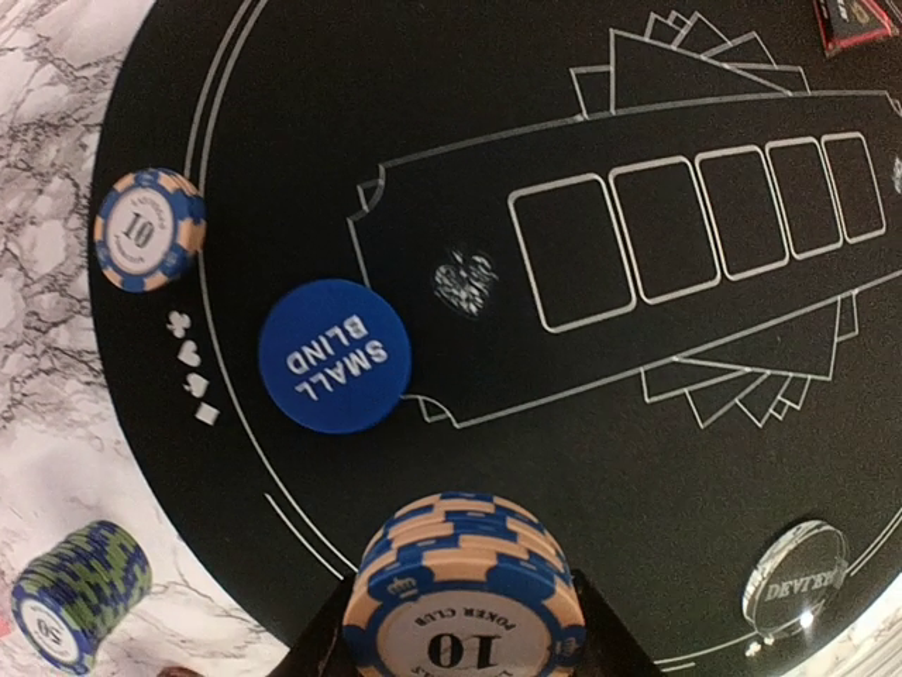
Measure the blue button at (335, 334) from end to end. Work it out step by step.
Physical size ≈ 4.8 cm
Edges: (335, 279), (335, 433)
Size in the image = 433 − 279 = 154 px
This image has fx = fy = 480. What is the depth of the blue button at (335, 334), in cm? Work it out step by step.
Distance from the camera = focal length × physical size ÷ size in the image = 480 × 4.8 ÷ 154 = 15.0 cm
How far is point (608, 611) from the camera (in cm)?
7.3
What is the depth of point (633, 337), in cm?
15.1
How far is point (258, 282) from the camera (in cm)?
14.3
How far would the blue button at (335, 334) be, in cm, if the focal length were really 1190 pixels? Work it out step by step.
Distance from the camera = focal length × physical size ÷ size in the image = 1190 × 4.8 ÷ 154 = 37.1 cm
